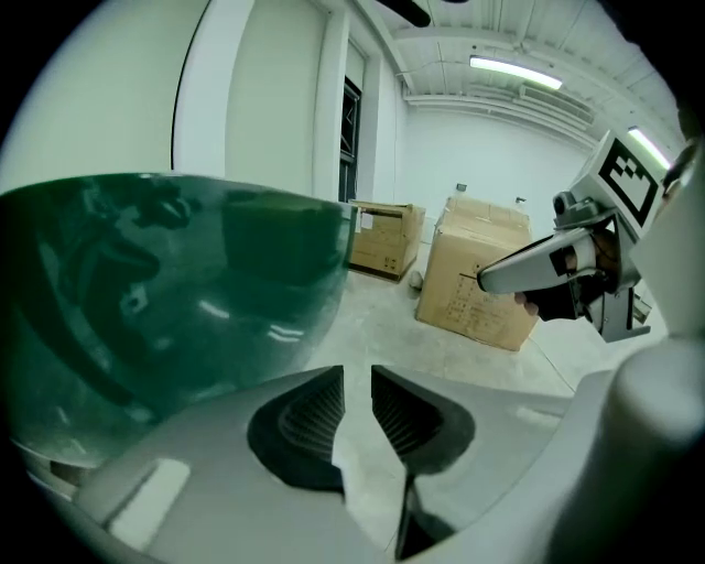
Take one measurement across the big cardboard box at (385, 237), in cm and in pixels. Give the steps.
True size ≈ 48.9 cm
Opposite edges: (382, 277), (388, 205)
Size in the image = √((388 − 382)² + (277 − 205)²) = 72 px
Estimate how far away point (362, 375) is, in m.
0.532
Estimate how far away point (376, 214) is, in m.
1.014
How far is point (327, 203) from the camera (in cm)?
34.1
